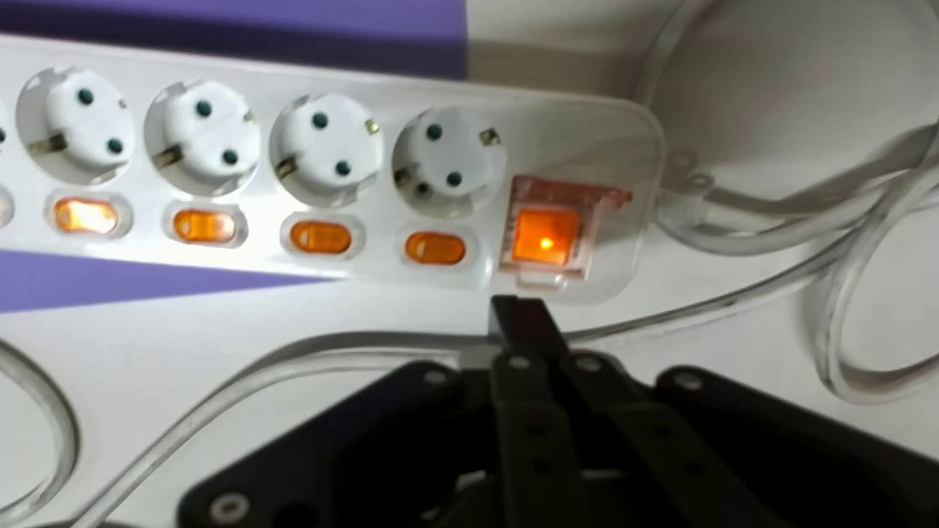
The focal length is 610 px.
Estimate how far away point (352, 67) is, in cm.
23.7
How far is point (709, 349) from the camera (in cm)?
28.2
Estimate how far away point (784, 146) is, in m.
0.252
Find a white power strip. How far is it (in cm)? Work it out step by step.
Location: (335, 174)
Opposite edges: (251, 269), (272, 65)
Span in the image = √((272 - 251)² + (269 - 65)²) = 205 px
Physical span ≈ 7.3 cm
Depth = focal length × physical span / span in the image = 610 × 7.3 / 205 = 21.7 cm
